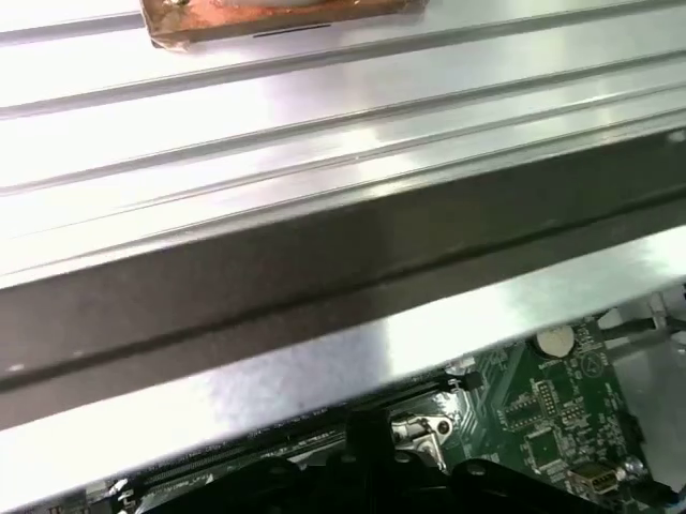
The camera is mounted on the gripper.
[INFO] distance from camera to the surface at <672, 329>: 9.4 inches
[INFO] the surface at <256, 472> distance from lens: 3.9 inches
[INFO] depth to the surface at <278, 493>: 3.7 inches
[INFO] estimated 3D distance, the surface at <100, 175> to the surface at <367, 456>: 6.1 inches
